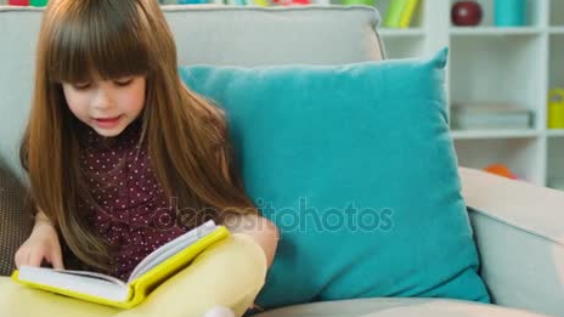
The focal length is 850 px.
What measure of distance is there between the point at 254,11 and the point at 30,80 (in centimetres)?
44

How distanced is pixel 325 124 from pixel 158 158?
27cm

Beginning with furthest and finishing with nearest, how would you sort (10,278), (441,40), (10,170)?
(441,40) → (10,170) → (10,278)

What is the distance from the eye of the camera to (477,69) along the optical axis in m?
3.37

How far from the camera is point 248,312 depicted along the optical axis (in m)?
1.32

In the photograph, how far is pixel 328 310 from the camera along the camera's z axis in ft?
4.16

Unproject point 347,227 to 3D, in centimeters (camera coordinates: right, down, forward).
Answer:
(10, 11, 132)

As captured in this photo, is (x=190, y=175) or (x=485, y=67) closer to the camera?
(x=190, y=175)

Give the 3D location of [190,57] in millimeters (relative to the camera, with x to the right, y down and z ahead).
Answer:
(-167, -183, 1537)

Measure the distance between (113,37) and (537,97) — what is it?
87.7 inches

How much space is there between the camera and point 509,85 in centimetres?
331

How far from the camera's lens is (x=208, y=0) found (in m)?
2.87

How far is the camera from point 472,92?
3378mm

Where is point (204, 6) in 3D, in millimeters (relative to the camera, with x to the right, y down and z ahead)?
(-146, -288, 1599)

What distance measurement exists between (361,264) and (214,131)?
0.31 m

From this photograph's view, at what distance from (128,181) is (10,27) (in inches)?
14.4

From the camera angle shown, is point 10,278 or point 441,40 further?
point 441,40

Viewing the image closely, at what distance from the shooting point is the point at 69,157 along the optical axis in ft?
4.53

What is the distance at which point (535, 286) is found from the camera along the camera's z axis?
1.27 metres

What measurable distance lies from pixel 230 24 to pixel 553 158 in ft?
7.39

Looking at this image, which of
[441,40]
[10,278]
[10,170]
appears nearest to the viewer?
[10,278]

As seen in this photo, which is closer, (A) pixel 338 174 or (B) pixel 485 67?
(A) pixel 338 174

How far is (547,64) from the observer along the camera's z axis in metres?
3.10
